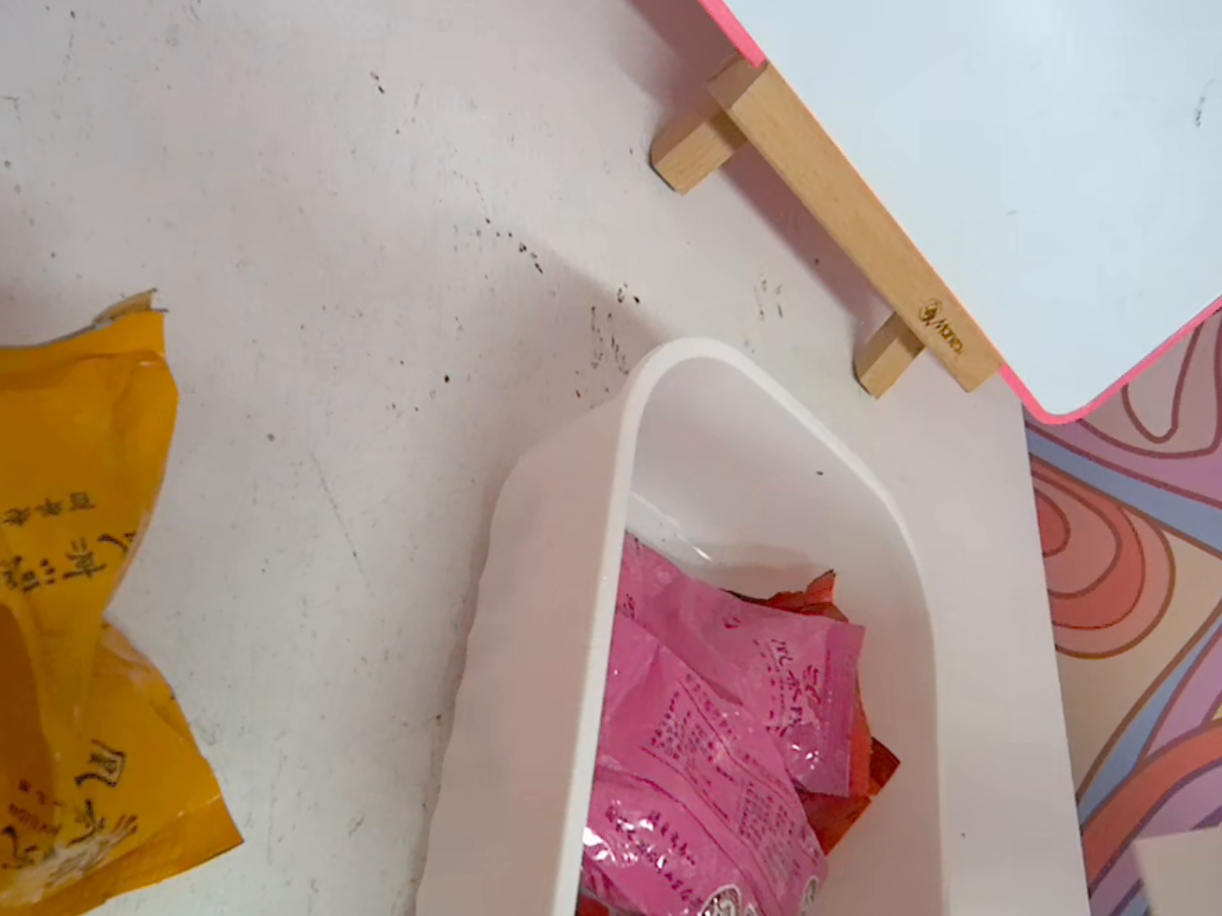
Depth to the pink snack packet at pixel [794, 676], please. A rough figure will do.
Approx. 28 centimeters
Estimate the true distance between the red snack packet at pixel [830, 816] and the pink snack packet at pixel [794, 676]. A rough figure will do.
Approx. 5 centimeters
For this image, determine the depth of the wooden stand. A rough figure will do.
Approx. 33 centimeters
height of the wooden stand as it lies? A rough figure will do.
Approx. 5 centimeters
